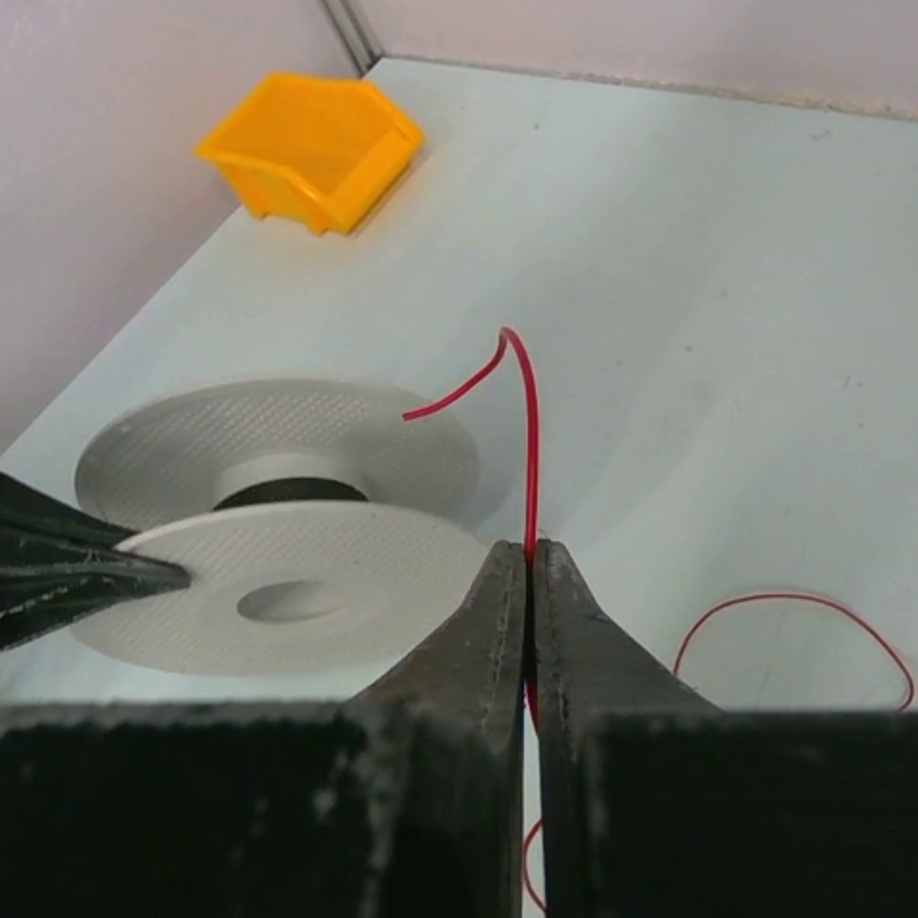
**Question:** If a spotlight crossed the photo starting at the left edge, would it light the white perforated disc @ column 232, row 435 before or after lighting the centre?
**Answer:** Before.

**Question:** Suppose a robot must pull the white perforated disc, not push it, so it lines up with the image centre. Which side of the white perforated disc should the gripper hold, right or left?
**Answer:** Right.

